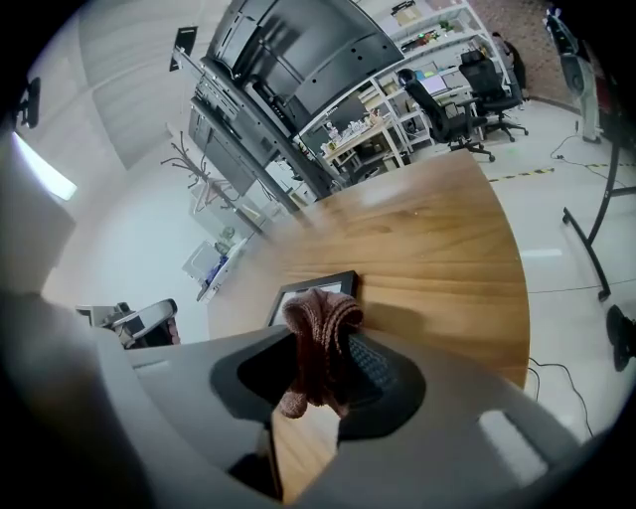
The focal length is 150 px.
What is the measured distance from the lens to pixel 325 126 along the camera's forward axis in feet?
7.348

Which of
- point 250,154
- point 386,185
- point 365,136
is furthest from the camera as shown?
point 365,136

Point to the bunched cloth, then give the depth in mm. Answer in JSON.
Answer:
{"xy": [320, 329], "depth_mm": 92}

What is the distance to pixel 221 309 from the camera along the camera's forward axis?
0.467 m

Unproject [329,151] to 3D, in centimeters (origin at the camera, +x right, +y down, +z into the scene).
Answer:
(13.2, -154.0, 202.6)

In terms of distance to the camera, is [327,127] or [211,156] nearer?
[211,156]

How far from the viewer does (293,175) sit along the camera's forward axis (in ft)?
8.270

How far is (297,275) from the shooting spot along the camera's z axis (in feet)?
0.939

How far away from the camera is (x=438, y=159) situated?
0.791ft

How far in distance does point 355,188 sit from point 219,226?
5.579ft

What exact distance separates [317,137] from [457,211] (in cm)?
312.6

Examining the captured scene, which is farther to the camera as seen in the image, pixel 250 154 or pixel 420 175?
pixel 250 154

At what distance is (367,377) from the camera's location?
6.8cm

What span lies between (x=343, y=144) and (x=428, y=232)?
223.9 centimetres

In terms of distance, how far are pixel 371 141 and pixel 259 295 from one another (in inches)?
127.70

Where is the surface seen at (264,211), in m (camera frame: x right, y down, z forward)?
(-0.886, -0.662, 2.254)

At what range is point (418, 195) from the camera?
213 millimetres

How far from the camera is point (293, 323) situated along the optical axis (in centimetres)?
9.5
